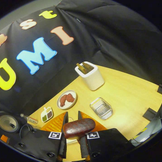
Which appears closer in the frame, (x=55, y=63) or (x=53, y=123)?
(x=53, y=123)

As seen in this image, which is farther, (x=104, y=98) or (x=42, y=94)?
(x=42, y=94)

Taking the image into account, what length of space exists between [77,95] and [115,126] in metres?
0.390

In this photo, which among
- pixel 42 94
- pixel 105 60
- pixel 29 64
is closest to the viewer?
pixel 29 64

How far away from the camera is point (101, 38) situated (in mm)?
750

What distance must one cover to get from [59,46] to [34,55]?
285 millimetres

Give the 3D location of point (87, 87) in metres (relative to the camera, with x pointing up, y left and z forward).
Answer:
(-0.060, -0.052, 0.590)

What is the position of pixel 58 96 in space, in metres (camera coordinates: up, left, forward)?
(-0.176, 0.225, 0.682)

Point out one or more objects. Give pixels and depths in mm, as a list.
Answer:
- dark brown wooden spoon (78, 129): 62 mm
- white square chopstick holder (91, 77): 440 mm

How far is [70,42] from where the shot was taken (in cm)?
73.0

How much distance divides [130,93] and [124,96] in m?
0.047

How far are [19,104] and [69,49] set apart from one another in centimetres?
94.0

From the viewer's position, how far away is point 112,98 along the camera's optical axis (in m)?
0.402

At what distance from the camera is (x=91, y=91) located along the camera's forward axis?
529 mm

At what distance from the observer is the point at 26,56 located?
508 mm

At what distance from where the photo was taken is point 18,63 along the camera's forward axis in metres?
0.478

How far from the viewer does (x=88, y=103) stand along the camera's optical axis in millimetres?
457

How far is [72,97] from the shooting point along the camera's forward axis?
55.4 centimetres
